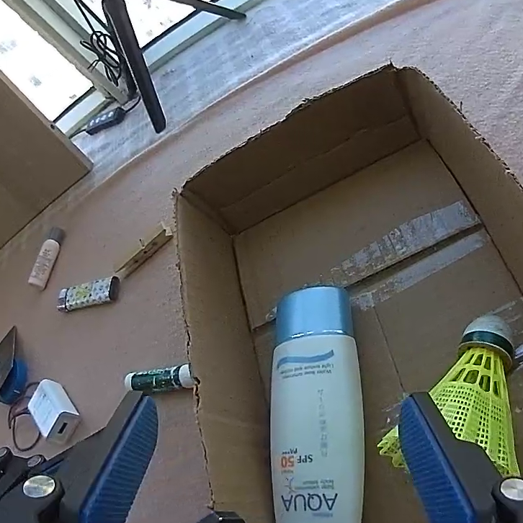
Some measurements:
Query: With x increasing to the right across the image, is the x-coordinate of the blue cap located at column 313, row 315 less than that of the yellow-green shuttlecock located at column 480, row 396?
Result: yes
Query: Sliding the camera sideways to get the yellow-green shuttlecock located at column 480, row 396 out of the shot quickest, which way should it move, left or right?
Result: left
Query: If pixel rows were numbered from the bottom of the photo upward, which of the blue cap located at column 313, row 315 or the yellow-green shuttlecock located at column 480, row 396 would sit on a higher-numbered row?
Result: the blue cap
